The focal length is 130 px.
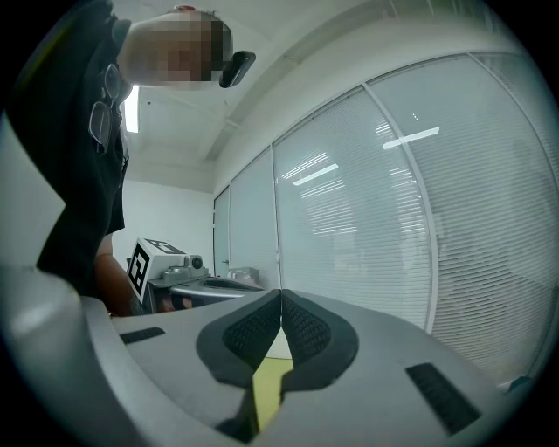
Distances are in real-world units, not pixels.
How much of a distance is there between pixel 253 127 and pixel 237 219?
4.673ft

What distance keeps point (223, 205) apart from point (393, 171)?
246.5 centimetres

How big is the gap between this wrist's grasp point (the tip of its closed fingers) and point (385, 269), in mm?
797

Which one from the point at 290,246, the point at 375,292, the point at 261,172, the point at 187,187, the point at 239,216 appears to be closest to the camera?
the point at 375,292

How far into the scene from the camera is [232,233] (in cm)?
190.9

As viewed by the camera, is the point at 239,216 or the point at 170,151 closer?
the point at 239,216

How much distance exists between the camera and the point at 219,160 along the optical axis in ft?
8.981

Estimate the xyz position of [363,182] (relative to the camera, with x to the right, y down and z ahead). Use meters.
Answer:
(0.511, -0.261, 0.724)

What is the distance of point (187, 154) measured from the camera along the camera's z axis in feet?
8.180

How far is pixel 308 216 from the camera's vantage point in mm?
1003

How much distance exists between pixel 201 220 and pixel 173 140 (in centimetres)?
184.3

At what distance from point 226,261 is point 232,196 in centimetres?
104.9

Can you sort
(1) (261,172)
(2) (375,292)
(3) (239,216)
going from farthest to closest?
(3) (239,216)
(1) (261,172)
(2) (375,292)

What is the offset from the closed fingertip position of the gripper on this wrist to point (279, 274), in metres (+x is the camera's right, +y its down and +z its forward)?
(-0.014, 0.409, 1.054)

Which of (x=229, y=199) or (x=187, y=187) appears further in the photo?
(x=187, y=187)

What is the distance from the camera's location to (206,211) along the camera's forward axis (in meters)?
2.668

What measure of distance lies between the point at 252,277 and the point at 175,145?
124.12 inches

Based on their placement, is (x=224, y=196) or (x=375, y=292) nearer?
(x=375, y=292)

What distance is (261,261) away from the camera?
136.7cm

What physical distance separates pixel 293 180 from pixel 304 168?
14.1 centimetres

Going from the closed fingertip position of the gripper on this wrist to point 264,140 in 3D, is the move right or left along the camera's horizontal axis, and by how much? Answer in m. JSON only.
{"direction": "left", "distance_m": 0.209}

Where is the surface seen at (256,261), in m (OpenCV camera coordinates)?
(-0.279, 0.419, 1.430)

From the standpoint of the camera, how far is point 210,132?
2024 millimetres

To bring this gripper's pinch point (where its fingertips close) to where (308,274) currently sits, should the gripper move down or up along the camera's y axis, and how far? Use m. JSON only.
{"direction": "down", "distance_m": 0.333}

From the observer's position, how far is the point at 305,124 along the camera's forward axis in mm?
1078

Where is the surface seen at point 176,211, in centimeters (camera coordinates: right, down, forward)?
(-209.2, -24.7, 224.3)

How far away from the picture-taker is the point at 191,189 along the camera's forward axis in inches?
98.85
